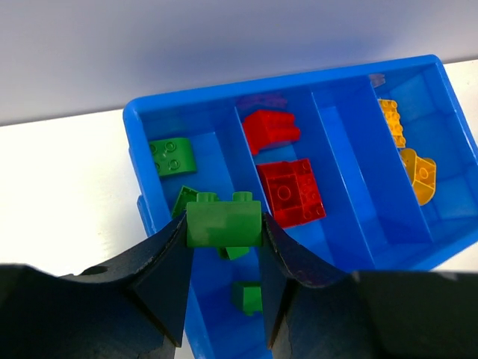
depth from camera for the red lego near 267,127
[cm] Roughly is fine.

26

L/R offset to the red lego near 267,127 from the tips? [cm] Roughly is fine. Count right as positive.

+3

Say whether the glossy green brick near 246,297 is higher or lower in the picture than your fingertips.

lower

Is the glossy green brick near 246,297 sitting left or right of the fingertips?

right

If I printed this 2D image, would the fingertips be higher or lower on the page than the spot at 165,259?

higher

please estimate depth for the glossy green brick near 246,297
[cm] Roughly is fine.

24

